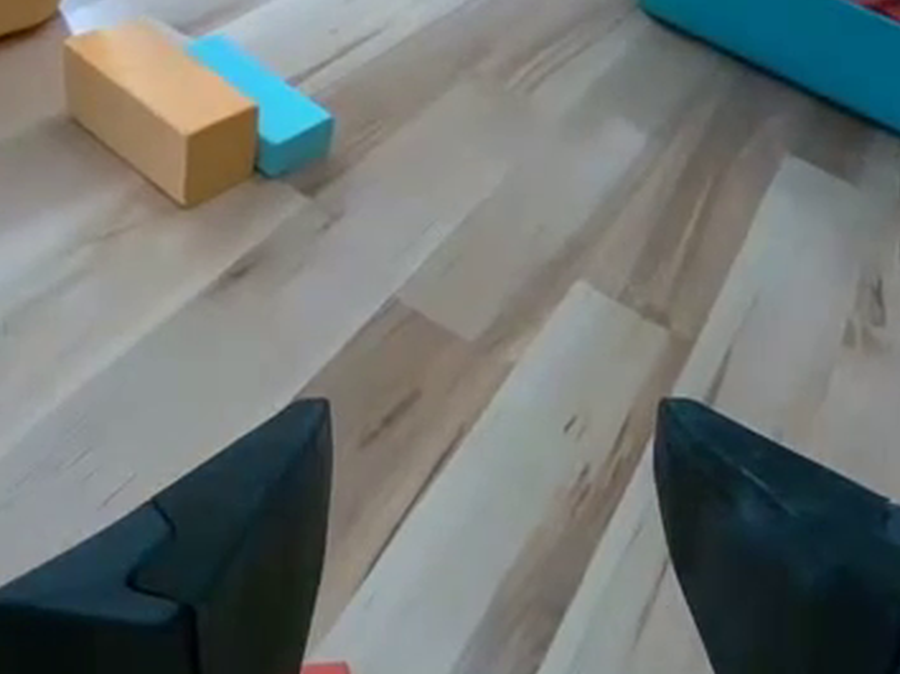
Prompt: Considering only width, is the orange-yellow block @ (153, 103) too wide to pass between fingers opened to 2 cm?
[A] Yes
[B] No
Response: A

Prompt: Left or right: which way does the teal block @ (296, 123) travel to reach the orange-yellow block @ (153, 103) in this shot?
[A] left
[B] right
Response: A

